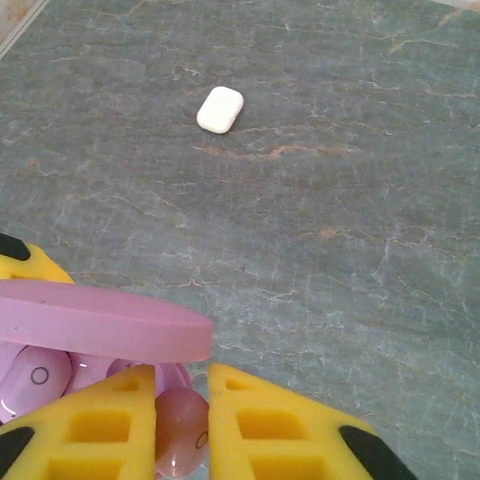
Prompt: What does the white pebble-like case measure across in centimetres? Tell me briefly.
Response: Just about 4.3 centimetres.

Prompt: How much distance separates the camera from the white pebble-like case in centimetres? Tell me briefly.
Response: Roughly 46.9 centimetres.

Prompt: Judging from the image, how far is the white pebble-like case seen at column 216, row 115 from the pink earbud seen at column 38, row 375 in centimetres? Tell me briefly.
Response: Estimated: 42.0 centimetres.

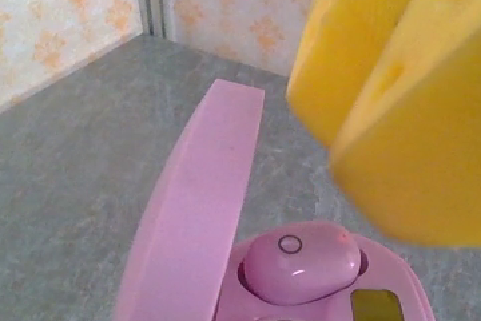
Prompt: What does the pink earbud seen at column 302, row 261 measure across in centimetres? Tell me briefly.
Response: Just about 1.4 centimetres.

Prompt: How much distance separates the camera from the pink earbud seen at column 302, row 261 in centimetres? Tell me briefly.
Response: Roughly 8.9 centimetres.

Prompt: Judging from the image, how far is the pink charging case seen at column 186, row 306 from the lid seen at column 162, row 320 in centimetres? Tell me briefly.
Response: Estimated: 0.3 centimetres.

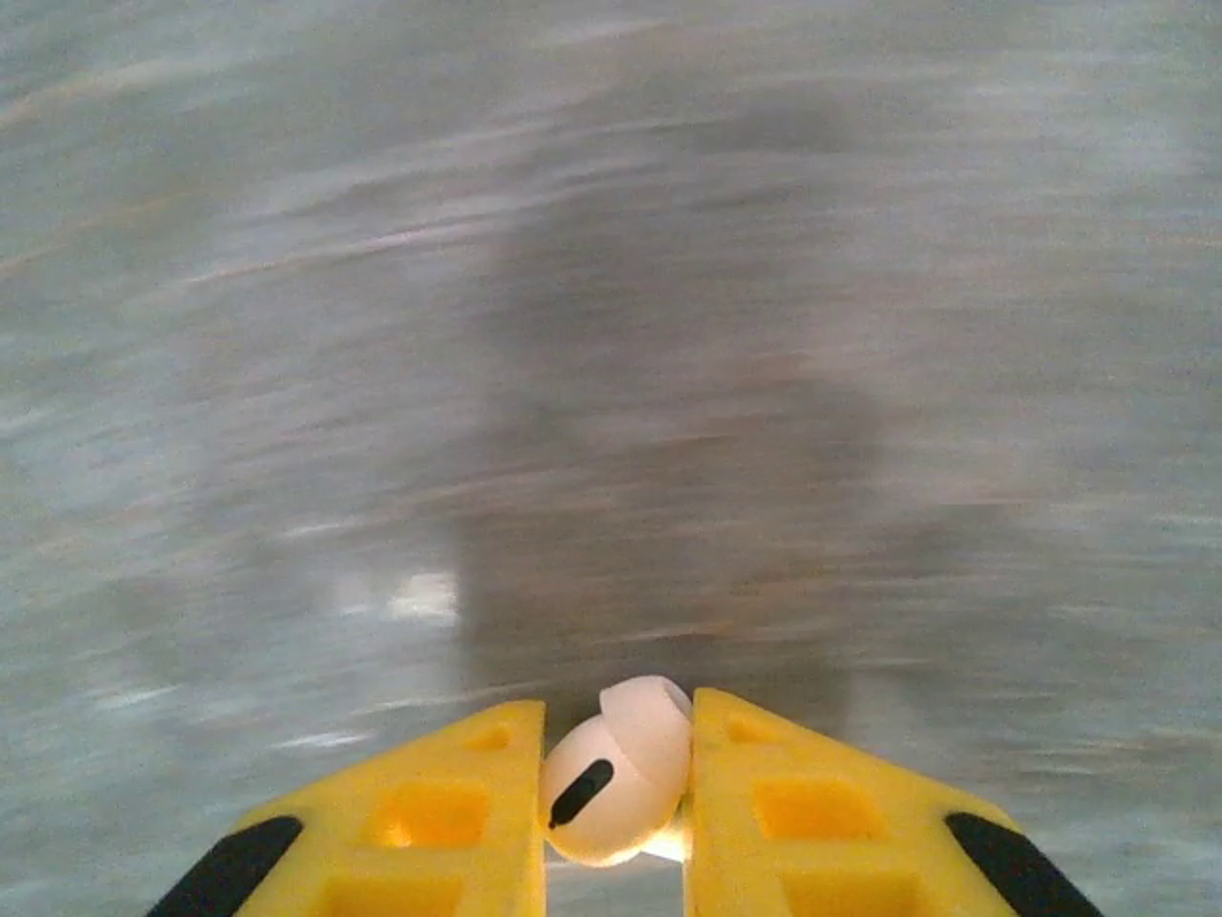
Prompt: What does the pale earbud measure across in centimetres? Tell me briefly.
Response: Just about 1.4 centimetres.

Prompt: How much distance separates the camera from the pale earbud in centimetres? Tell me briefly.
Response: Roughly 8.1 centimetres.

